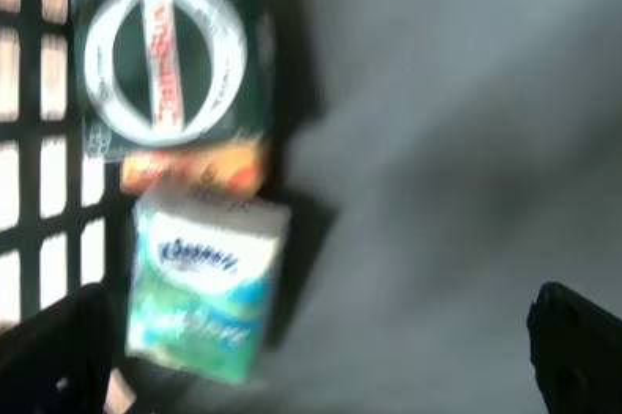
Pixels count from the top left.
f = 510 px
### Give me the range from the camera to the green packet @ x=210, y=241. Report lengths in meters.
Looks like 0.186 meters.

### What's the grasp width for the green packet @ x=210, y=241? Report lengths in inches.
My estimate is 2.1 inches.

